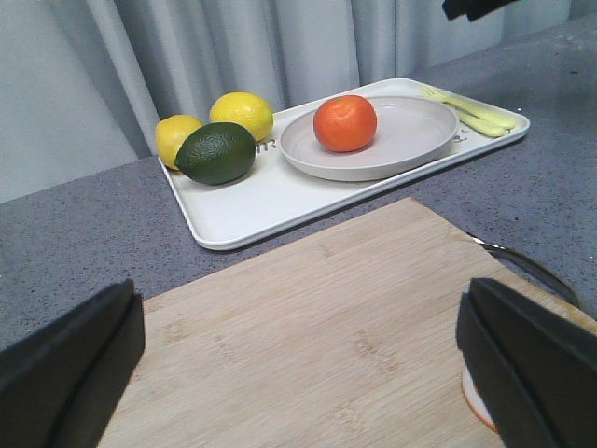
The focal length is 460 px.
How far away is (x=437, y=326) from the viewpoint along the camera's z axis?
0.27m

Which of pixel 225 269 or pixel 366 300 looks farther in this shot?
pixel 225 269

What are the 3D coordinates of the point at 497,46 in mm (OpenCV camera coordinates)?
(342, -271, 795)

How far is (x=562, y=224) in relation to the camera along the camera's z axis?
1.173 feet

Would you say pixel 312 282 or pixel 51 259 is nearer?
pixel 312 282

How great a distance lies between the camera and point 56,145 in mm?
564

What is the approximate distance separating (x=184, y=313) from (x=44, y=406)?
10.23 inches

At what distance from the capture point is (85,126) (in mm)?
568

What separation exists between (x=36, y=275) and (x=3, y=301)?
0.04 m

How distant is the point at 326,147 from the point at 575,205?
0.24 m

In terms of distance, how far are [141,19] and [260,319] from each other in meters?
0.45

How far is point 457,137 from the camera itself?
1.683 feet

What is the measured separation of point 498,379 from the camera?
85 mm

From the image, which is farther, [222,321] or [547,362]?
[222,321]

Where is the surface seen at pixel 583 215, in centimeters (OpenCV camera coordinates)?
(22.3, 0.9, 36.2)

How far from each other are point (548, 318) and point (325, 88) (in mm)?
660

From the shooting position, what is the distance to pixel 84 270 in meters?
0.41

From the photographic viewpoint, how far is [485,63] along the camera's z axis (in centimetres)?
72.7

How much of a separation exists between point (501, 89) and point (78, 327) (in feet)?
2.15

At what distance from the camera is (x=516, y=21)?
32.64 inches

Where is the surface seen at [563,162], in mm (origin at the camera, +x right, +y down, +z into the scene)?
(249, -38, 434)

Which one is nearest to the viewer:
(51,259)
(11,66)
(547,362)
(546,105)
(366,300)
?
(547,362)

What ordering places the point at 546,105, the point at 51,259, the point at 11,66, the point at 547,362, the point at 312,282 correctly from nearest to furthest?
the point at 547,362, the point at 312,282, the point at 51,259, the point at 11,66, the point at 546,105
